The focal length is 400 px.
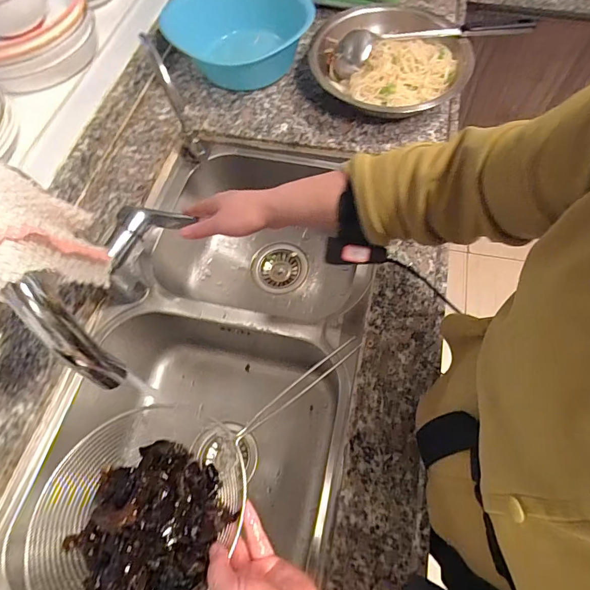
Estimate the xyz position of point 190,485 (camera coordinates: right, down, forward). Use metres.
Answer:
(-0.096, 0.181, 0.424)

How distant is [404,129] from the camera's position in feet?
2.197

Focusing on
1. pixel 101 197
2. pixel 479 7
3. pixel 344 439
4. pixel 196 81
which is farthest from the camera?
pixel 479 7

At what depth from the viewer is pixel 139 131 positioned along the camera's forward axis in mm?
736

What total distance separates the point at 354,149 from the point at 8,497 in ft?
2.197

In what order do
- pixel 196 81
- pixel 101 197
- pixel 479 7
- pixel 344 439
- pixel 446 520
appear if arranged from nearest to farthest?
pixel 446 520
pixel 344 439
pixel 101 197
pixel 196 81
pixel 479 7

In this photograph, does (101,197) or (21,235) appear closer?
(21,235)

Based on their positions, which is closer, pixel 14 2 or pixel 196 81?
pixel 14 2

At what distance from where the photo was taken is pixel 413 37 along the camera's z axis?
64.7 centimetres

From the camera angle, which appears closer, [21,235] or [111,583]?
[21,235]

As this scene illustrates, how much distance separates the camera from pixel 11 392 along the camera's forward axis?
556 mm

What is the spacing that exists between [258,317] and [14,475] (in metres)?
0.344

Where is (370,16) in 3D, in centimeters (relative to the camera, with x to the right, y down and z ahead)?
(14.5, -54.0, 71.2)

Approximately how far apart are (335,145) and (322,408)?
1.485ft

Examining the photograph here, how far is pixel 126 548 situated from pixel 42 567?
0.074m

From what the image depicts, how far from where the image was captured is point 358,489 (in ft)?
1.551

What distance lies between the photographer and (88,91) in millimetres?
736

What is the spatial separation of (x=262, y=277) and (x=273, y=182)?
7.52 inches

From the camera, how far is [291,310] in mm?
762

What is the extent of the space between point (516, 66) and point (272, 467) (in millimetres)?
1107

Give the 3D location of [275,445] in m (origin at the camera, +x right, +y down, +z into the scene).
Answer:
(-0.026, 0.244, 0.702)

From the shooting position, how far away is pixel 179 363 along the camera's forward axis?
0.754 meters

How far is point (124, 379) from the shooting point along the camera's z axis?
0.372m
